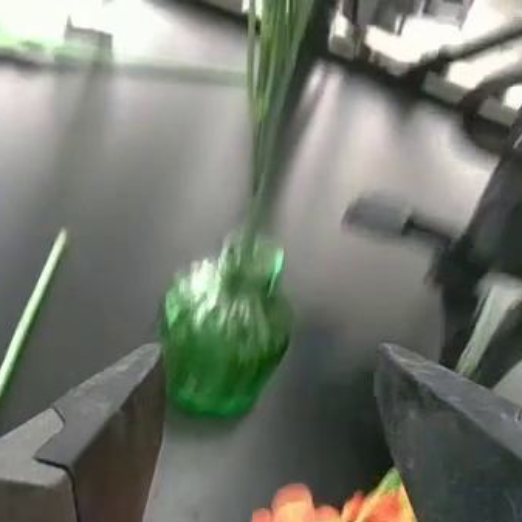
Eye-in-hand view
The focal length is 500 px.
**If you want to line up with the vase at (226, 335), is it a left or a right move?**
It's left for the vase at (226, 335).

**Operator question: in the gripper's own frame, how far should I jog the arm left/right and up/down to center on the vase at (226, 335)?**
You'd move 12 millimetres to the left and 40 millimetres down.

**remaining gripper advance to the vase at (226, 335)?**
Still 101 millimetres.

